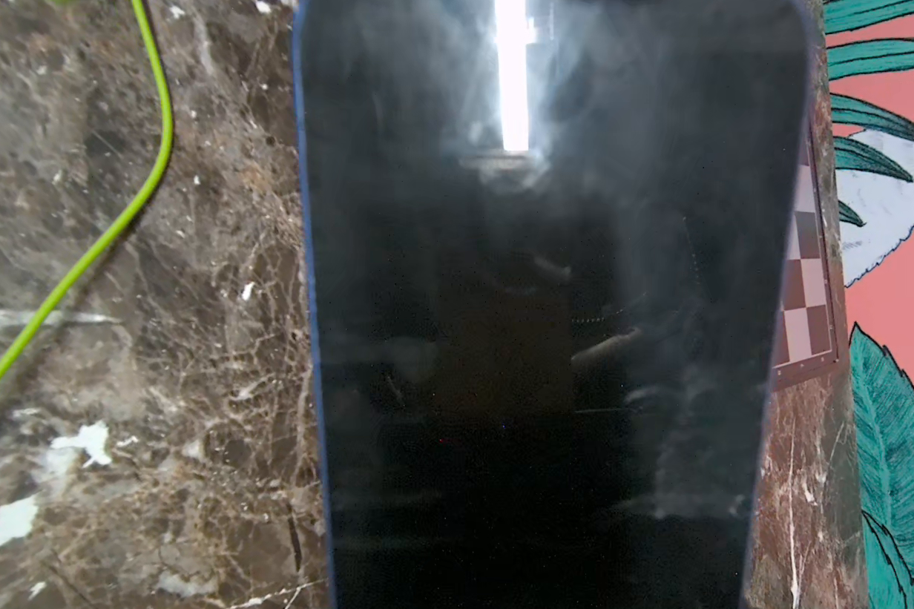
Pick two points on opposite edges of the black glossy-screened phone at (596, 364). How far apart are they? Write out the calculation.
Real size ≈ 6.9 cm
Edge pixels: (317, 364), (769, 364)
Size in pixels = 769 - 317 = 452 px
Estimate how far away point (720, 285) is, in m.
0.07
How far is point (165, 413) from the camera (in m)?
0.15
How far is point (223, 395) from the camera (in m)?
0.16
